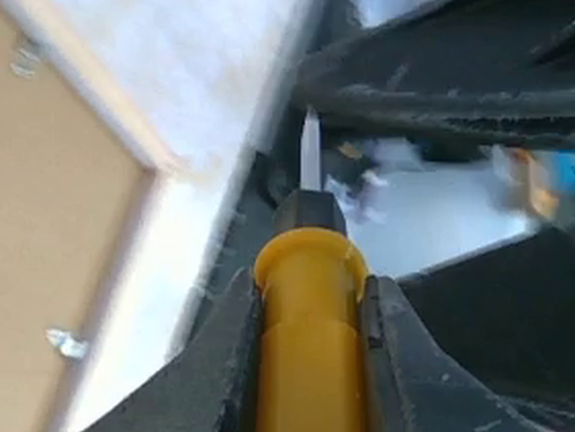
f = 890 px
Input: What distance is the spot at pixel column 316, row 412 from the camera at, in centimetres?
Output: 10.3cm from the camera.
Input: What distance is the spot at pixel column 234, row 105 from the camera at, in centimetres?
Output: 52.9cm from the camera.
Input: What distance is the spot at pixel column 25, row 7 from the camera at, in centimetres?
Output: 36.3cm from the camera.
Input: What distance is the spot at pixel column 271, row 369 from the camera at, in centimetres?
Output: 11.2cm from the camera.
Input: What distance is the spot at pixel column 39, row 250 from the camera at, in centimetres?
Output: 37.9cm from the camera.
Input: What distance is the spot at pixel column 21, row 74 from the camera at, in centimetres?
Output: 37.0cm from the camera.
